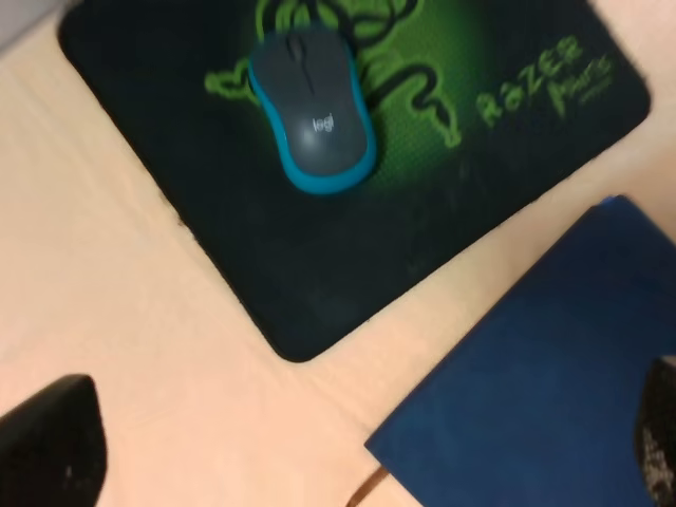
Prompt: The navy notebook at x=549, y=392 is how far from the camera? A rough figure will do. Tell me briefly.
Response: It's about 37 cm away.

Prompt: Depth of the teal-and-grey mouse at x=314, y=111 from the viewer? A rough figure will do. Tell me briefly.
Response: It's about 34 cm away.

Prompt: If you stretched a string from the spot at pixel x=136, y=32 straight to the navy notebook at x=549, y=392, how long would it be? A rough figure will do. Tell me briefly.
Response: I'd say 32 cm.

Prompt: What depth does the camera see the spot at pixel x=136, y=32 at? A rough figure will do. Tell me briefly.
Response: It's roughly 38 cm from the lens.

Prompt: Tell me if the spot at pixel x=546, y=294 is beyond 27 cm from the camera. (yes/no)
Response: yes

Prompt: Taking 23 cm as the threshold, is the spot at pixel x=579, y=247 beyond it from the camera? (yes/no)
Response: yes

